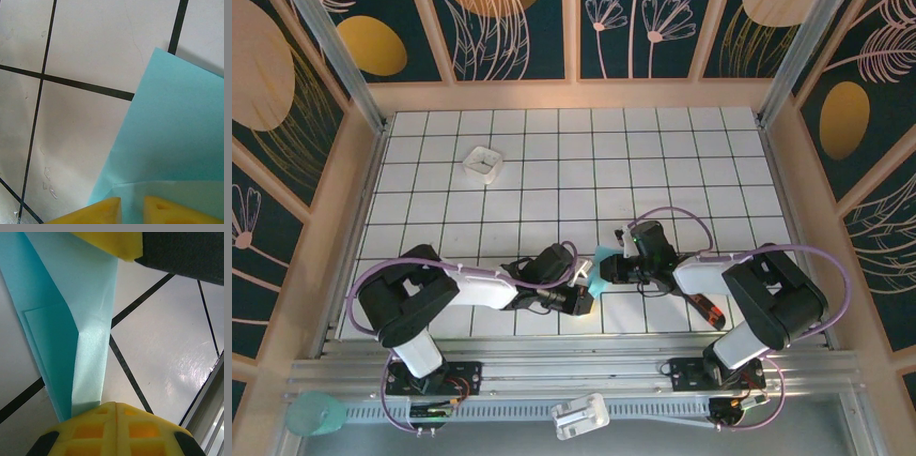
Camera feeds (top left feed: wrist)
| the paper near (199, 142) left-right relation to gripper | right |
